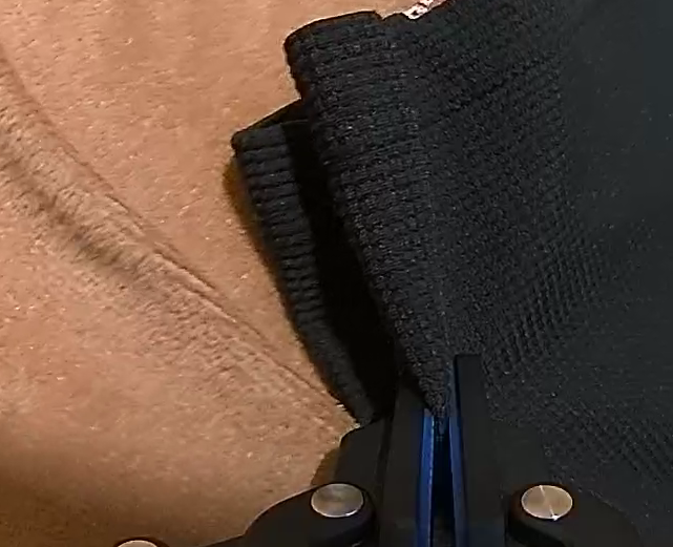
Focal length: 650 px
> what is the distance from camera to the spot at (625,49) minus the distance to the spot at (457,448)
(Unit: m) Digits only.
0.074
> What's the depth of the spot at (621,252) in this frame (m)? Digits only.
0.148
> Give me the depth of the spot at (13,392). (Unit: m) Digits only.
0.095
